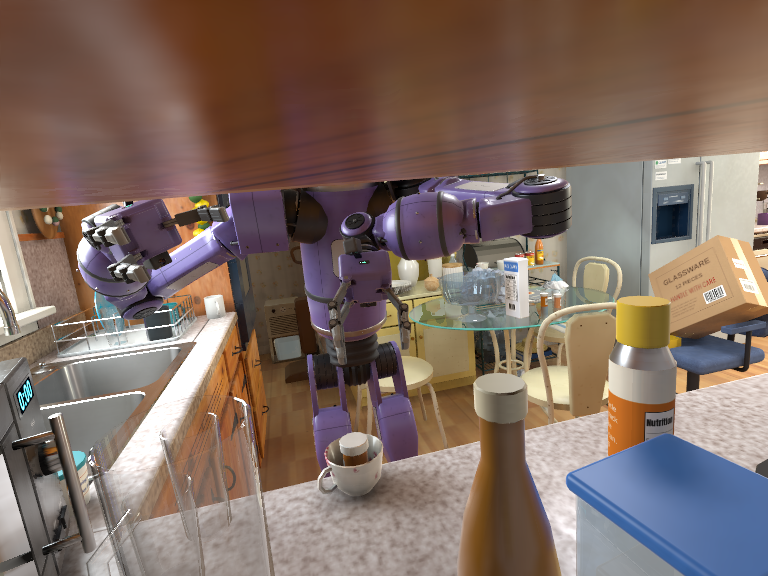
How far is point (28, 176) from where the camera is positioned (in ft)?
0.380

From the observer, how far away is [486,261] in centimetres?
304.2

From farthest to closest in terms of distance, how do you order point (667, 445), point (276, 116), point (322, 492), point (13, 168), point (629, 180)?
point (629, 180) > point (322, 492) > point (667, 445) > point (13, 168) > point (276, 116)

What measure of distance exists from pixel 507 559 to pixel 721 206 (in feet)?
11.374

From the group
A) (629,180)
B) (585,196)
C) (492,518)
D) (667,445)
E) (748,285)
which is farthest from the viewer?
(585,196)

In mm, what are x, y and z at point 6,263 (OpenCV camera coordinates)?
(-1226, -80, 1322)

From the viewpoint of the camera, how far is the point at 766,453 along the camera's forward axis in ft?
1.941

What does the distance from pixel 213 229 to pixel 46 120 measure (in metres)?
0.930

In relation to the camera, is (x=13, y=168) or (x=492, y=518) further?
(x=492, y=518)

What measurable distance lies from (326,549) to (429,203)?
0.533m

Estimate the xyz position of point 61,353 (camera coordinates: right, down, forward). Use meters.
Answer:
(-1.142, 0.232, 1.442)

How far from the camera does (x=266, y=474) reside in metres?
2.155

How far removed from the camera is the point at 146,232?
0.621m

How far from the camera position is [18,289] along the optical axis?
1.363 meters

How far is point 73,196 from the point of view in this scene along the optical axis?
0.589 feet

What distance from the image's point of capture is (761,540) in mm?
278

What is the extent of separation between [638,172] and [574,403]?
6.000 ft

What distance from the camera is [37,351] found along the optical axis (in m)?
1.414

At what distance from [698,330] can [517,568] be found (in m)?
2.488

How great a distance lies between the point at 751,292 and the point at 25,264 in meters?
2.999

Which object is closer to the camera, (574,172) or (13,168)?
(13,168)

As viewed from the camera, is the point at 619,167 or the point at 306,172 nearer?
the point at 306,172

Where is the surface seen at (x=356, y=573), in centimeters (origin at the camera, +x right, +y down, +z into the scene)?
(-3.1, 32.1, 45.8)
